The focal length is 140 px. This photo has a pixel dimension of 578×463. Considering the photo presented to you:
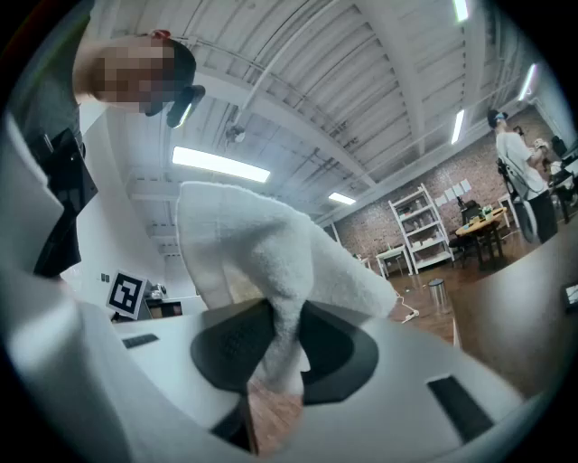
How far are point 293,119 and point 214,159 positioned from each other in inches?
38.87

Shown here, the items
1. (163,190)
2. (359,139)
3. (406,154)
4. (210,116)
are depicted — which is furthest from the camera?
(406,154)

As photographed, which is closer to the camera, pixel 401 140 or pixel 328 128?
pixel 328 128

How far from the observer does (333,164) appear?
8.988ft

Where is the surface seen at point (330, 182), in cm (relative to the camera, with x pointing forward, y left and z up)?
(341.9, -108.9, 124.0)

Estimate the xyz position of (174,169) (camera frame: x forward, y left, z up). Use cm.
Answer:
(170.3, 180.4, 94.8)

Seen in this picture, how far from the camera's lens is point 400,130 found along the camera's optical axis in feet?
6.542

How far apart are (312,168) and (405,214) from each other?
257.9 centimetres

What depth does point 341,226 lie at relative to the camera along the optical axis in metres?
4.810

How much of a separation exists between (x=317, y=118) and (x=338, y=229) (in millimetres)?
3920

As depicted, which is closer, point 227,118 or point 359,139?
point 227,118

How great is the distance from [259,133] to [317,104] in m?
0.886

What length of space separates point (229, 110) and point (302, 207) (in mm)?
3003

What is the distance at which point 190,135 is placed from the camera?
53.50 inches

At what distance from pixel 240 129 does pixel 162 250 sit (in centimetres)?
559.9

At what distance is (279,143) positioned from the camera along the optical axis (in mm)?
1935

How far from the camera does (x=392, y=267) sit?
3.494 m

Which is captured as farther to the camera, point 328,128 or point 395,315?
point 328,128

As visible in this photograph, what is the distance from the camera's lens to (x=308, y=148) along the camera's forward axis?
7.169ft

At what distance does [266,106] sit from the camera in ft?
3.632

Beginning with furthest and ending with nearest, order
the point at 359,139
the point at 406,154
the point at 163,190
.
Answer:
1. the point at 406,154
2. the point at 359,139
3. the point at 163,190

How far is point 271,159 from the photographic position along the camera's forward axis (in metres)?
2.223

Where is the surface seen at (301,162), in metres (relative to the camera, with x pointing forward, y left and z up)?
(2.476, -0.241, 1.289)
